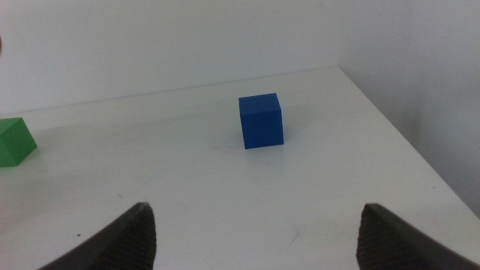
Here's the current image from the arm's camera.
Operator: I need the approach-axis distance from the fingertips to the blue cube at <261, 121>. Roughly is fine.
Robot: around 29 centimeters
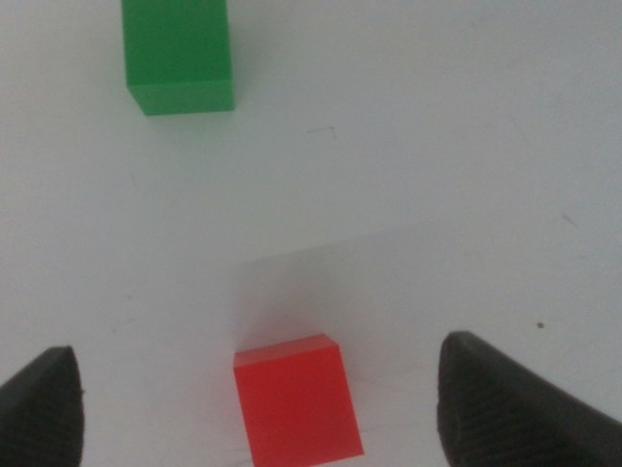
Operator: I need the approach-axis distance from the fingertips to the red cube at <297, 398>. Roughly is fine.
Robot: around 10 centimeters
